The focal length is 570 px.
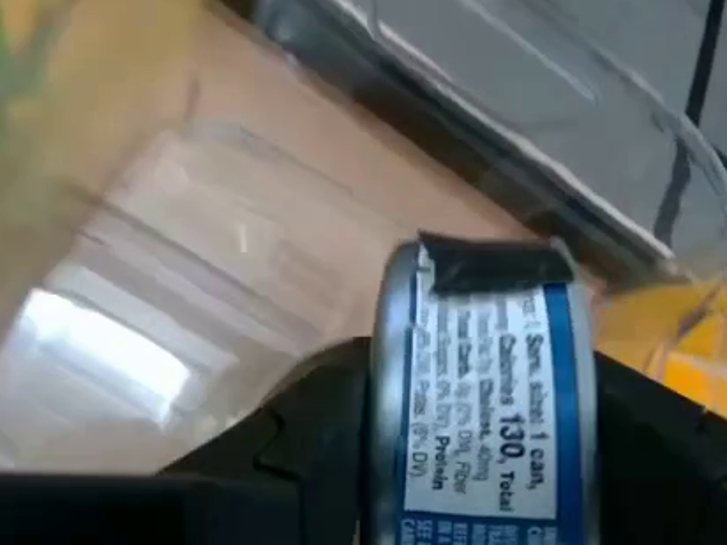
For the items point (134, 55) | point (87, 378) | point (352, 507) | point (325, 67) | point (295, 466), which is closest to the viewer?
point (295, 466)

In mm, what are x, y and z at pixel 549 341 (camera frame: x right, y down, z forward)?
(26, 9, 78)

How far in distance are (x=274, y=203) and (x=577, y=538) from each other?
0.547 ft

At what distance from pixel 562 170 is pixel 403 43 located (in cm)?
9.1

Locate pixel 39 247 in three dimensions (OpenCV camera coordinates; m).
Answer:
(-0.097, -0.008, 0.180)

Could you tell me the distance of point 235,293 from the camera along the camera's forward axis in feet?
0.66

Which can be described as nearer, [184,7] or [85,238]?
[85,238]

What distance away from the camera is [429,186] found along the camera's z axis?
0.24 m

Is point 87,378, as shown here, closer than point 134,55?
Yes

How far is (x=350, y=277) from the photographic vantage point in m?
0.22

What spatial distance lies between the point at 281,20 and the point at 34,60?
0.09 meters

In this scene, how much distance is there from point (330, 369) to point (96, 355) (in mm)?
117

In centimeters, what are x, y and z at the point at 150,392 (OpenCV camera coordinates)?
(-6.5, 3.7, 18.2)

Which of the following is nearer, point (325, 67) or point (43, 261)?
point (43, 261)

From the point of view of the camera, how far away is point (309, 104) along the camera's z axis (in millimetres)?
232

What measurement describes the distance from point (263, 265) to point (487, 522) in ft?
0.49

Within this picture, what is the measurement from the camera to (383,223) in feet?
0.76

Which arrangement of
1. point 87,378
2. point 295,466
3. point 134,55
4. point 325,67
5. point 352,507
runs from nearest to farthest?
1. point 295,466
2. point 352,507
3. point 87,378
4. point 134,55
5. point 325,67

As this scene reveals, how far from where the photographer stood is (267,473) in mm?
60

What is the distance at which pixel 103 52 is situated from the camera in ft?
0.66

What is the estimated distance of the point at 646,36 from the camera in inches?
71.95

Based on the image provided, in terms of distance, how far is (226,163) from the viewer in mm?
212

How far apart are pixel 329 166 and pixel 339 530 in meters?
0.17
